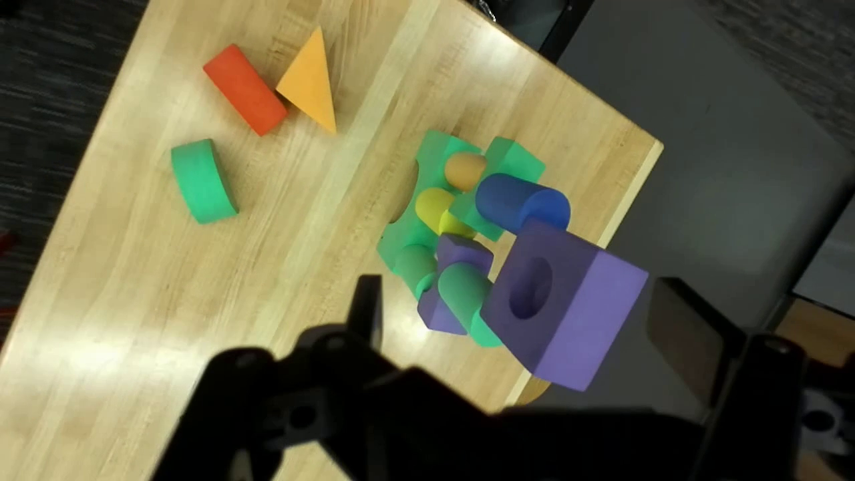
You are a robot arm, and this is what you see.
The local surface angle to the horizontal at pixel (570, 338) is 5 deg.
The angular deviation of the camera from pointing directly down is 26 deg.
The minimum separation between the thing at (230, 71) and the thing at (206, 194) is 4.0 cm.
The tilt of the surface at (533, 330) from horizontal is 90 deg.
